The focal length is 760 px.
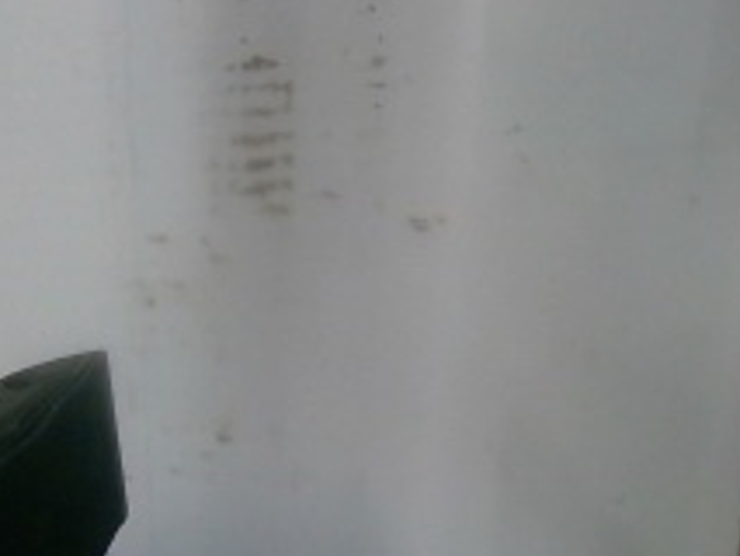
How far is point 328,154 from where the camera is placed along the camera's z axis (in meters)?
0.355

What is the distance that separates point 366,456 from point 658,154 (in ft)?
0.647

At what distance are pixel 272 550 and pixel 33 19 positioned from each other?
0.930 ft

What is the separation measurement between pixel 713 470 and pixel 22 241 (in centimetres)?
35.5

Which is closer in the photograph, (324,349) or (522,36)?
(522,36)

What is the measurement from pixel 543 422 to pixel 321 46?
0.668 feet

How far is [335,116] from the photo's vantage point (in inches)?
13.87

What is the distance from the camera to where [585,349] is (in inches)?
13.87

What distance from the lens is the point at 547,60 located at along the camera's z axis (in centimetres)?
33.9

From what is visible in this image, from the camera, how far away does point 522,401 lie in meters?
0.359

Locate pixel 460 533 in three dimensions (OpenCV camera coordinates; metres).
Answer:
(0.045, 0.129, 0.370)

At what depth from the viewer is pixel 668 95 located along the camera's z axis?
0.335 meters

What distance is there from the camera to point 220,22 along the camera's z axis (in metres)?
0.353

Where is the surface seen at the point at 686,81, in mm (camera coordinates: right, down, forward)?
(139, -86, 334)

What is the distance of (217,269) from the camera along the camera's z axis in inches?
14.48

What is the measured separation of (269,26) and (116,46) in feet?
0.239

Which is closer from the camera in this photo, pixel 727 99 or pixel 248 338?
pixel 727 99

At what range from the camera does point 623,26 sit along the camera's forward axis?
1.096 ft

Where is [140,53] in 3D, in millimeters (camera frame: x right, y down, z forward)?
(-106, -103, 359)

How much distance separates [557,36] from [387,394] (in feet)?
0.594

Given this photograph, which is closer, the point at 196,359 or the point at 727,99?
the point at 727,99
